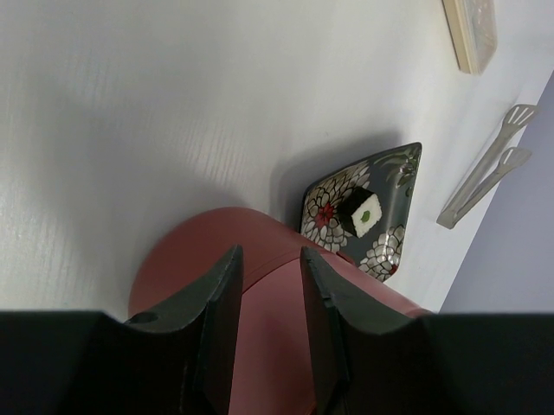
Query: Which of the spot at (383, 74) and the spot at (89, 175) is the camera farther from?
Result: The spot at (383, 74) is the farther one.
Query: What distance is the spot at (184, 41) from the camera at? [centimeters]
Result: The depth is 20.0 centimeters.
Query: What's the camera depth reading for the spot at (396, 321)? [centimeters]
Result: Estimated at 7.1 centimeters.
